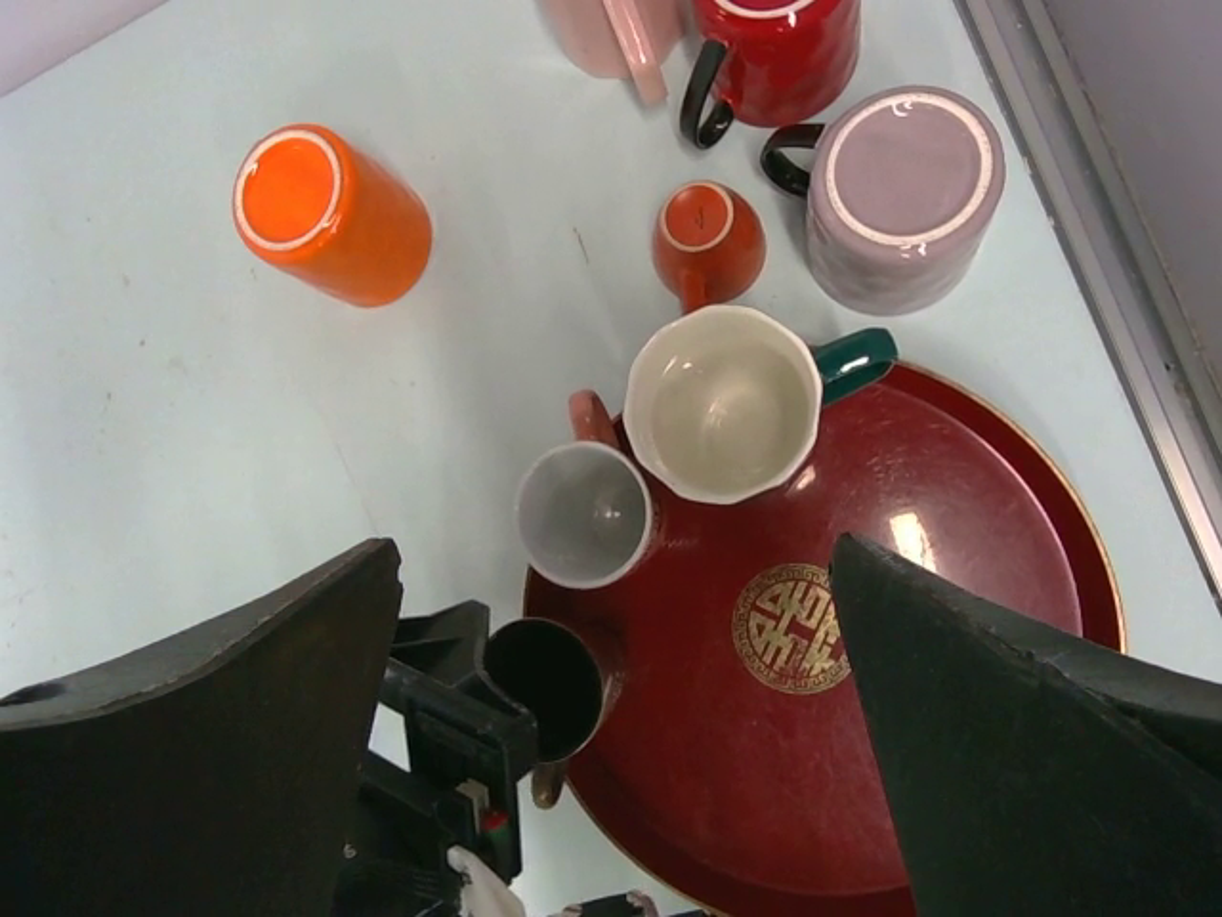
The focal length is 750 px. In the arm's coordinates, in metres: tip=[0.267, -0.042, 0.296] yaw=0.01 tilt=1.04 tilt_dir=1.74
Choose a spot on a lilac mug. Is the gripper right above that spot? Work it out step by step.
Lilac mug: pixel (902, 197)
Spot straight below the gripper: (750, 554)
Offset right in the image ≈ 0.080 m
Offset up in the image ≈ 0.155 m
Image right, in the arm's axes = (cos(yaw), sin(yaw)) = (cos(0.01), sin(0.01)) = (1.000, 0.010)
Image up, in the arm's axes = (-sin(yaw), cos(yaw)) = (-0.010, 1.000)
Move = offset right × image right + offset up × image up = 0.080 × (1.000, 0.010) + 0.155 × (-0.010, 1.000) = (0.078, 0.156) m
Goal = tip + move = (0.267, -0.042) + (0.078, 0.156) = (0.345, 0.114) m
Distance to move = √(0.078² + 0.156²) = 0.174 m
Lined up (within 0.02 m)? 0.174 ≥ 0.02, so no
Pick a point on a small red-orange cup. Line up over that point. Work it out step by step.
Small red-orange cup: pixel (707, 241)
Spot straight below the gripper: (750, 554)
Offset right in the image ≈ -0.011 m
Offset up in the image ≈ 0.158 m
Image right, in the arm's axes = (cos(yaw), sin(yaw)) = (cos(0.01), sin(0.01)) = (1.000, 0.010)
Image up, in the arm's axes = (-sin(yaw), cos(yaw)) = (-0.010, 1.000)
Move = offset right × image right + offset up × image up = -0.011 × (1.000, 0.010) + 0.158 × (-0.010, 1.000) = (-0.013, 0.158) m
Goal = tip + move = (0.267, -0.042) + (-0.013, 0.158) = (0.254, 0.116) m
Distance to move = √((-0.013)² + 0.158²) = 0.159 m
Lined up before the move (within 0.02 m)? 0.159 ≥ 0.02, so no
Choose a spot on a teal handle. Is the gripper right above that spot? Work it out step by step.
Teal handle: pixel (856, 362)
Spot straight below the gripper: (750, 554)
Offset right in the image ≈ 0.056 m
Offset up in the image ≈ 0.079 m
Image right, in the arm's axes = (cos(yaw), sin(yaw)) = (cos(0.01), sin(0.01)) = (1.000, 0.010)
Image up, in the arm's axes = (-sin(yaw), cos(yaw)) = (-0.010, 1.000)
Move = offset right × image right + offset up × image up = 0.056 × (1.000, 0.010) + 0.079 × (-0.010, 1.000) = (0.055, 0.080) m
Goal = tip + move = (0.267, -0.042) + (0.055, 0.080) = (0.322, 0.038) m
Distance to move = √(0.055² + 0.080²) = 0.097 m
Lined up (within 0.02 m)? 0.097 ≥ 0.02, so no
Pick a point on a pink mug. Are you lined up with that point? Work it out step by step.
Pink mug: pixel (587, 512)
Spot straight below the gripper: (750, 554)
Offset right in the image ≈ -0.075 m
Offset up in the image ≈ 0.021 m
Image right, in the arm's axes = (cos(yaw), sin(yaw)) = (cos(0.01), sin(0.01)) = (1.000, 0.010)
Image up, in the arm's axes = (-sin(yaw), cos(yaw)) = (-0.010, 1.000)
Move = offset right × image right + offset up × image up = -0.075 × (1.000, 0.010) + 0.021 × (-0.010, 1.000) = (-0.075, 0.020) m
Goal = tip + move = (0.267, -0.042) + (-0.075, 0.020) = (0.192, -0.022) m
Distance to move = √((-0.075)² + 0.020²) = 0.078 m
Lined up (within 0.02 m)? 0.078 ≥ 0.02, so no
